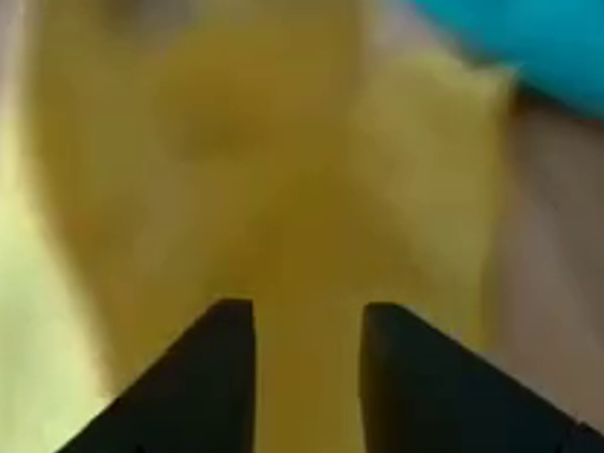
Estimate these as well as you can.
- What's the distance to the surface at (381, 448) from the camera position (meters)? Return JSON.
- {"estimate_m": 0.095}
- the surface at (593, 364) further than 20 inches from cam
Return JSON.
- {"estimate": false}
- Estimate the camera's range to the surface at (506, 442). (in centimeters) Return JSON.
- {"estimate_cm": 7.3}
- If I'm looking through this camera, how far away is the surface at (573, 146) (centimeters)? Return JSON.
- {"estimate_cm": 24.2}
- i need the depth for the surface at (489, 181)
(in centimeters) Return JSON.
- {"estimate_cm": 24.1}
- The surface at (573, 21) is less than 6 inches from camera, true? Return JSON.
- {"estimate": false}
